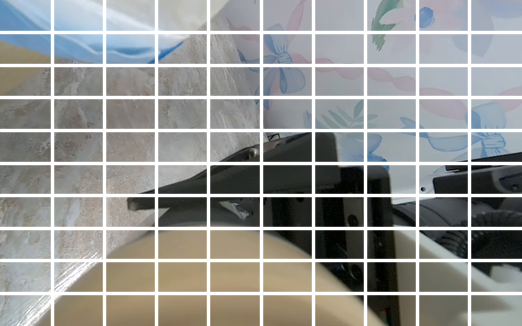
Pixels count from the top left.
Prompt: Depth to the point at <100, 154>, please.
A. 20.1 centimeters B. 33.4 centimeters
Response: B

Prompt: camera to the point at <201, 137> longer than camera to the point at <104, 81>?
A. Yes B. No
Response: A

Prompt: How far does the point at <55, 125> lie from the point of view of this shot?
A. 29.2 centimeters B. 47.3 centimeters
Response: A

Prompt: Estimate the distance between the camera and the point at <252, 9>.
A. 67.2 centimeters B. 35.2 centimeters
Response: A

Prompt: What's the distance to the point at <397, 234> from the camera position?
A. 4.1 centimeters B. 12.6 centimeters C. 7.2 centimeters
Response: B

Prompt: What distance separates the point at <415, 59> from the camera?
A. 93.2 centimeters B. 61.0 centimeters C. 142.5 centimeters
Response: B

